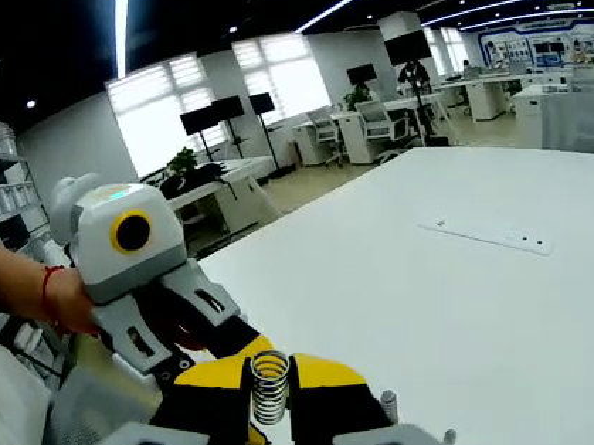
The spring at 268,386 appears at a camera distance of 0.1 m.
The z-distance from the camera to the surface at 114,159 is 3.9 m.
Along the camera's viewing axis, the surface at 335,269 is 0.6 m out.
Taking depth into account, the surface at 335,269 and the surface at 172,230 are 0.4 m apart.
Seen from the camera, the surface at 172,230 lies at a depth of 0.2 m.
